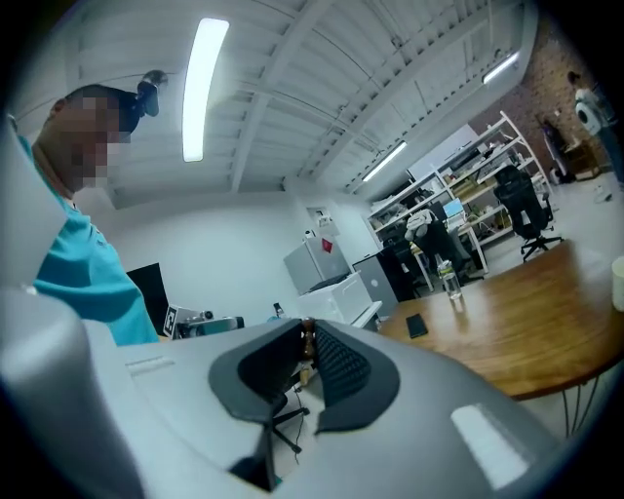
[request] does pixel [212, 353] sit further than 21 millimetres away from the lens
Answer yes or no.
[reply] yes
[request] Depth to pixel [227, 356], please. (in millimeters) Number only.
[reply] 52
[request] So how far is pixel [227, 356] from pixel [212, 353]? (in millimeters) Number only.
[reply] 8
